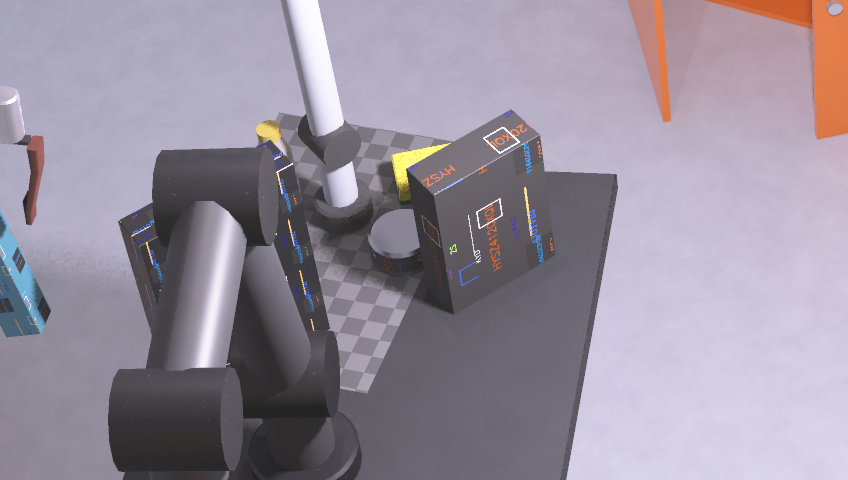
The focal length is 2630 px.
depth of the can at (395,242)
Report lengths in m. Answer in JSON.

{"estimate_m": 3.26}

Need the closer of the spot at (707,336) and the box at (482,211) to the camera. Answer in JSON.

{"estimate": "box at (482,211)"}

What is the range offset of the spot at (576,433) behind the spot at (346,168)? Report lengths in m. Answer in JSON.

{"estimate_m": 0.96}

